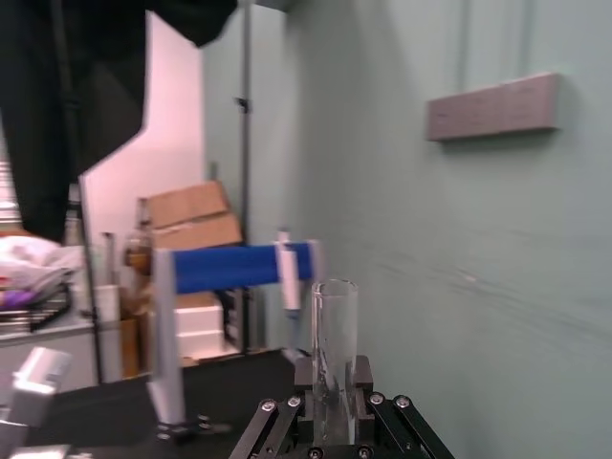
Q1. Say which is more distant from the camera: pixel 231,395 or pixel 343,40.
A: pixel 343,40 B: pixel 231,395
A1. A

Q2. Order pixel 487,404 and pixel 72,45 by distance to the camera: which is closest?
A: pixel 487,404 B: pixel 72,45
A2. A

Q3. What is the depth value of pixel 404,253?
A: 190.6 centimeters B: 48.0 centimeters C: 95.7 centimeters D: 24.1 centimeters
A3. C

Q4. Give the depth of pixel 493,86 relative to the camera.
A: 68.5 centimeters B: 145.3 centimeters
A4. A

